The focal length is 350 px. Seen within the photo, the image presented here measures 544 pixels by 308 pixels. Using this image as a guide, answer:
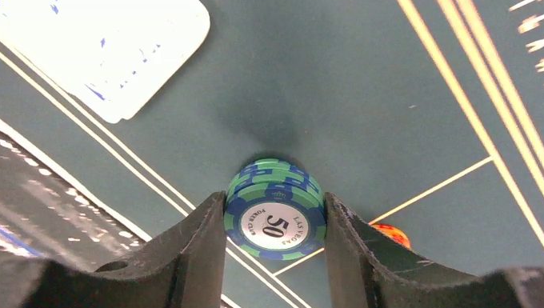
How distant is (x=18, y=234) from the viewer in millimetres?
222

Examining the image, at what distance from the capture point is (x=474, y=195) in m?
0.19

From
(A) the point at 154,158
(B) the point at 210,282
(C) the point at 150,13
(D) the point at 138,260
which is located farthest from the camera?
(A) the point at 154,158

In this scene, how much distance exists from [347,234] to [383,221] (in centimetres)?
11.4

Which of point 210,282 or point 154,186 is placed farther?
point 154,186

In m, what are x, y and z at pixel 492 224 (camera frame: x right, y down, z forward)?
(0.129, 0.041, 0.199)

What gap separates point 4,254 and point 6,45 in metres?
0.14

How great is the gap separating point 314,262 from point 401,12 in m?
0.15

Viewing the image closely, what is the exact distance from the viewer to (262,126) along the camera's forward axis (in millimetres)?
177

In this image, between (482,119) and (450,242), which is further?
(450,242)

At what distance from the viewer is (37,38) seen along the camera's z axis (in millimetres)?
143

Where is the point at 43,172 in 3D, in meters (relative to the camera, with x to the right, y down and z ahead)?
(-0.130, 0.011, 0.199)

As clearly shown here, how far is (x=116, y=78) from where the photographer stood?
14.9 cm

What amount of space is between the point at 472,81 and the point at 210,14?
12.3cm

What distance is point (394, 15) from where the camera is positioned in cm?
14.7

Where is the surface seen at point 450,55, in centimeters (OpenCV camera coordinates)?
(8.0, -4.4, 15.4)

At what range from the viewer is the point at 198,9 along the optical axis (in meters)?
0.14

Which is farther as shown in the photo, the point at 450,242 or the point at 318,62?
the point at 450,242

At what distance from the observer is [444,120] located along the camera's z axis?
169 mm

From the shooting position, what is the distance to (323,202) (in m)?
0.14

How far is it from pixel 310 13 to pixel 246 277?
6.68 inches

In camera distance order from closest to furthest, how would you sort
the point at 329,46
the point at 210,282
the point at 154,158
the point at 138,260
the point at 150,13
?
the point at 138,260
the point at 210,282
the point at 150,13
the point at 329,46
the point at 154,158

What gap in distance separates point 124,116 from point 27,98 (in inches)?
2.35
